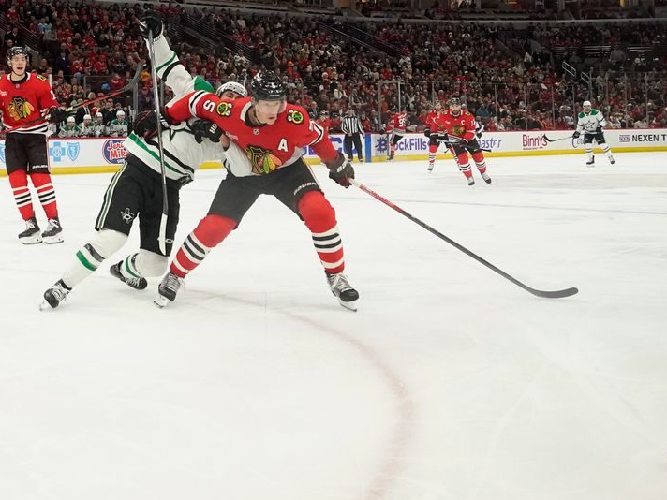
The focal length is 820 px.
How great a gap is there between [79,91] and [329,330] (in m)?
12.1

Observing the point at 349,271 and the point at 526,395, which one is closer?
the point at 526,395

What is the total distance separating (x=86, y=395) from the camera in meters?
2.39

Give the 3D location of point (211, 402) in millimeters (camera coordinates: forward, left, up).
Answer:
(2327, 344, -429)

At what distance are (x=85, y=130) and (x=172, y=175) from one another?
1107 centimetres

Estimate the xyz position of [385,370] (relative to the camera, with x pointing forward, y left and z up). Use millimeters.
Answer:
(2619, -165, -383)

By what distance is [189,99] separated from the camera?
11.4 feet

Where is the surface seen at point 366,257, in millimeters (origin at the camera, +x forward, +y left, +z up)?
(5040, -204, -43)

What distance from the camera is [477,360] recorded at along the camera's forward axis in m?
2.70

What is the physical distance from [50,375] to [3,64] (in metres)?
14.4

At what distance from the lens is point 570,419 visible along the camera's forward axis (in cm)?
211

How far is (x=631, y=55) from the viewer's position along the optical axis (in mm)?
28115

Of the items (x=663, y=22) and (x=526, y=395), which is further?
(x=663, y=22)

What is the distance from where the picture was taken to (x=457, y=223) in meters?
6.69

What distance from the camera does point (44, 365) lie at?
2727 mm

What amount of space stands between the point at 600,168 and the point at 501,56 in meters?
14.3

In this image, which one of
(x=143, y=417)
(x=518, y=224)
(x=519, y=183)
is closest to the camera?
(x=143, y=417)

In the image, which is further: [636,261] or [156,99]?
[636,261]

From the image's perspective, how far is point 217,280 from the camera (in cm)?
427

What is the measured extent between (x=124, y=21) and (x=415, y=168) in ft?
28.2

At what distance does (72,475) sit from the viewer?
5.97 ft

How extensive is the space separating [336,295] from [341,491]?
1.90 metres

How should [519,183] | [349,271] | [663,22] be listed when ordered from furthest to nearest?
[663,22], [519,183], [349,271]
